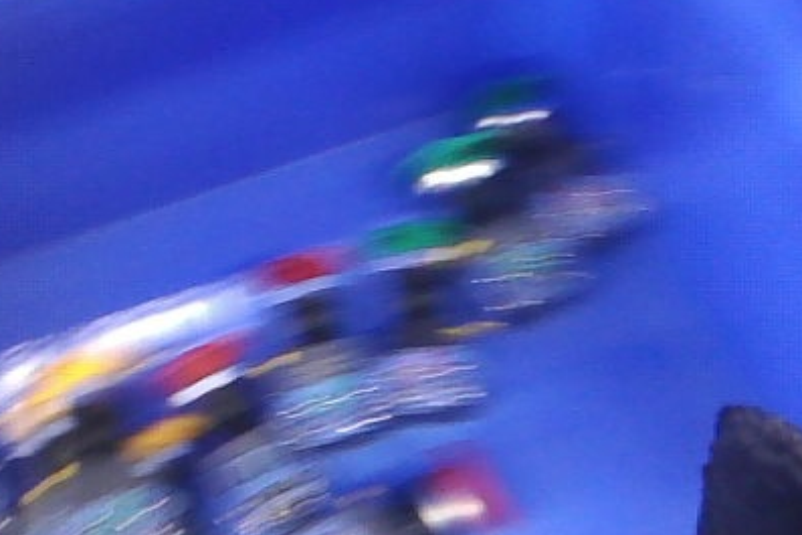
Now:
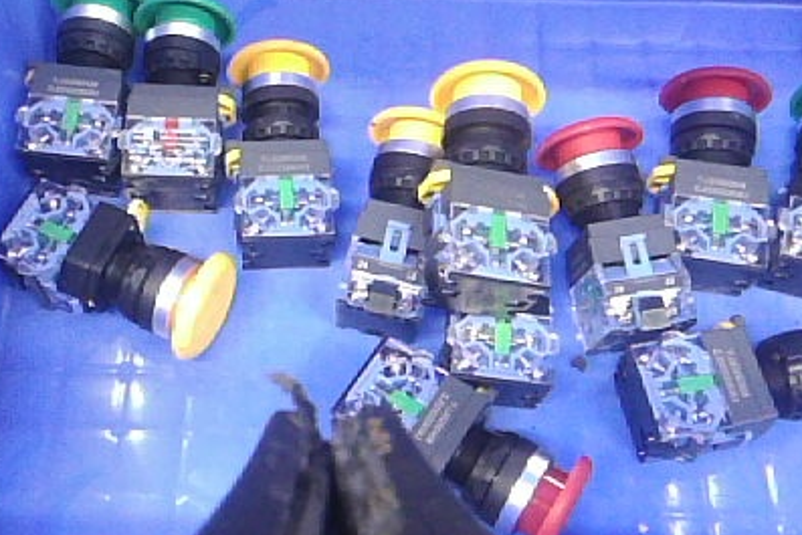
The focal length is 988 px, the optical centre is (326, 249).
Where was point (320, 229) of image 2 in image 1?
out of view
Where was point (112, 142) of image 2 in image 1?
out of view
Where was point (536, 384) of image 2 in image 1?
out of view
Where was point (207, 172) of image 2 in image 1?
out of view
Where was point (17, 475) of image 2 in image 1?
out of view
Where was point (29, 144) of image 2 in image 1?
out of view
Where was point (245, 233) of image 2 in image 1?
out of view
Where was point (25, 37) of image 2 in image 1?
out of view
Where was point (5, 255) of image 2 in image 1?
out of view
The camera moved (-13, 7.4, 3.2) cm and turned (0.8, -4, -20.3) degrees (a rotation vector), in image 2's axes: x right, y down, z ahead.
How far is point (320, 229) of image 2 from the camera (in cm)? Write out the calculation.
Match in image 1: out of view, so can't triangulate
Depth ≈ 34.2 cm
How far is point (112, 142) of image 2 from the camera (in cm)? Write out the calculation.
Match in image 1: out of view, so can't triangulate
Depth ≈ 35.2 cm
